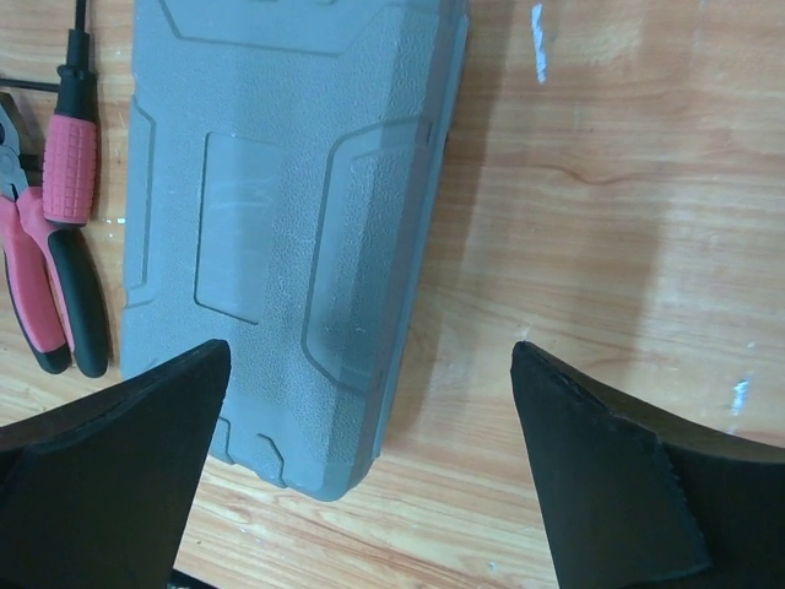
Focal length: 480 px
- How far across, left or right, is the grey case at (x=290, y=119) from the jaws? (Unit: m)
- 0.026m left
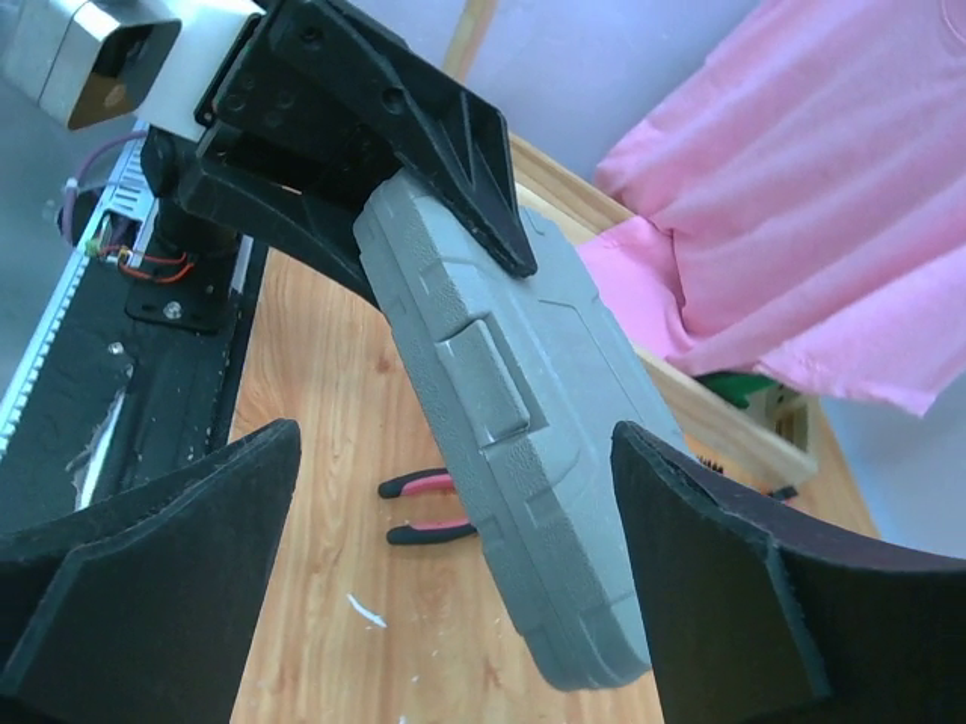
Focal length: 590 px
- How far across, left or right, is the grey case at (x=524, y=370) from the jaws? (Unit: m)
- 0.021m right
